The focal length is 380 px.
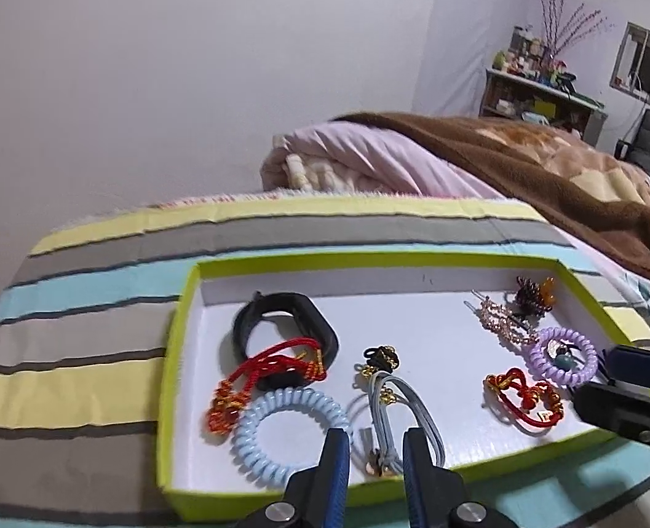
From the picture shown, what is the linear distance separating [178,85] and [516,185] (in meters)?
1.00

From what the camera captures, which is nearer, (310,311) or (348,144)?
(310,311)

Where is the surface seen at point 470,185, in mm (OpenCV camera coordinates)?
(219, -128, 548)

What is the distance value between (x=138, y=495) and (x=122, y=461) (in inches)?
0.84

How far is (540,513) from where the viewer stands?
0.13 m

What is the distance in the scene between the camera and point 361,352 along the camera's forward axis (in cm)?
21.5

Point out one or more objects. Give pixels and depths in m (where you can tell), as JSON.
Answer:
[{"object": "small black-and-gold charm", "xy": [381, 359], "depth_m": 0.196}, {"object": "pale blue coil tie", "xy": [289, 437]}, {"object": "red knotted cord", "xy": [227, 404]}]

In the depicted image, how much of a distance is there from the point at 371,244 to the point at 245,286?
0.12 meters

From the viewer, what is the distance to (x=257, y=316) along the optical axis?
220mm

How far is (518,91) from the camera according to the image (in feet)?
6.86

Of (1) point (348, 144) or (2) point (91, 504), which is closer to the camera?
(2) point (91, 504)

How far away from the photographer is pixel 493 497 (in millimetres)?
139

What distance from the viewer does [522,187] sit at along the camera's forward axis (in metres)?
0.60

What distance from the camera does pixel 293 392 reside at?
179 mm

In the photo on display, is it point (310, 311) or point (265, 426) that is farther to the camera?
point (310, 311)

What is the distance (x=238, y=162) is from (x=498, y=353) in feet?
4.13

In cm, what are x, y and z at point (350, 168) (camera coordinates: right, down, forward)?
(4.0, -16.2, 62.7)

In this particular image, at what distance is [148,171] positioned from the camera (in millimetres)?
1107
